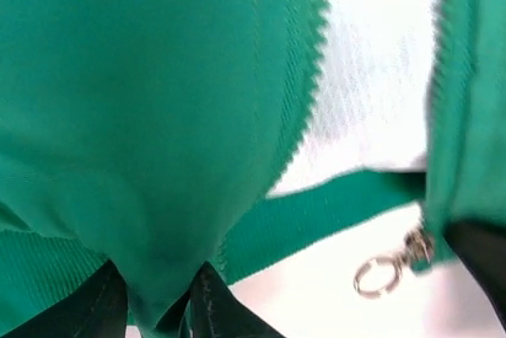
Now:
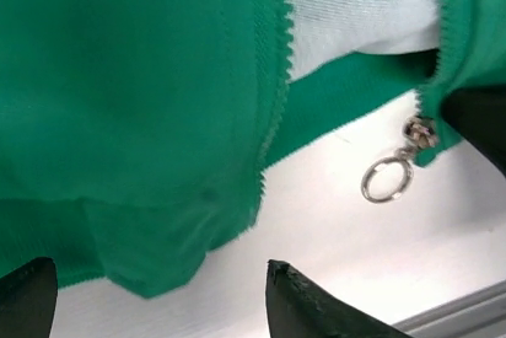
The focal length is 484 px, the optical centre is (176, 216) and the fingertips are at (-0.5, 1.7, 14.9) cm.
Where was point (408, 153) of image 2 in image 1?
[404, 257]
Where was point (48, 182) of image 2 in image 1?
[85, 230]
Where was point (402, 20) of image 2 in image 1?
[405, 145]
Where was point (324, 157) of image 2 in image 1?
[321, 251]
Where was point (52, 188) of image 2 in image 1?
[88, 236]
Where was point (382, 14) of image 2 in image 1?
[387, 138]
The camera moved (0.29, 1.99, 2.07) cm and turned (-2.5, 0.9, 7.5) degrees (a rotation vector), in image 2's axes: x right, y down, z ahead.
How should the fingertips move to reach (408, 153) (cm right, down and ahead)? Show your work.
Same point in image 1: (404, 257)
Lens distortion: small
Without the rotation = (404, 257) rotated by (2.5, -0.9, -7.5) degrees = (396, 206)
Shift in y = 206 - 153 = 53 px
Pixels from centre = 206 - 216 = -10 px
Depth = (focal length · move down - pixels from centre · move ahead) / shift = (484 · 1.99 - (-10) · 2.07) / 53 = (963.16 - (-20.7)) / 53 = 983.86 / 53 = 18.6 cm
Right of the camera = (x - centre x) · depth / focal length = (408 - 176) · 18.6 / 484 = 8.9 cm
Down from the camera = (y - centre y) · depth / focal length = (153 - 216) · 18.6 / 484 = -2.4 cm
From the fingertips = (right, down, depth) - fingertips = (8.9, -2.4, 18.6) - (-0.5, 1.7, 14.9) = (9.4, -4.1, 3.7) cm
Is that point where the fingertips would close? no
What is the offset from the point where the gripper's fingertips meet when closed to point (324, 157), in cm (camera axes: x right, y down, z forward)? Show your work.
Same point in image 1: (321, 251)
Lens distortion: small
Without the rotation = (321, 251) rotated by (2.5, -0.9, -7.5) degrees = (315, 211)
Shift in y = 211 - 157 = 54 px
Pixels from centre = 211 - 216 = -5 px
Depth = (focal length · move down - pixels from centre · move ahead) / shift = (484 · 1.99 - (-5) · 2.07) / 54 = (963.16 - (-10.35)) / 54 = 973.51 / 54 = 18.0 cm
Right of the camera = (x - centre x) · depth / focal length = (324 - 176) · 18.0 / 484 = 5.5 cm
Down from the camera = (y - centre y) · depth / focal length = (157 - 216) · 18.0 / 484 = -2.2 cm
From the fingertips = (right, down, depth) - fingertips = (5.5, -2.2, 18.0) - (-0.5, 1.7, 14.9) = (6.0, -3.9, 3.1) cm
Is that point where the fingertips would close? no
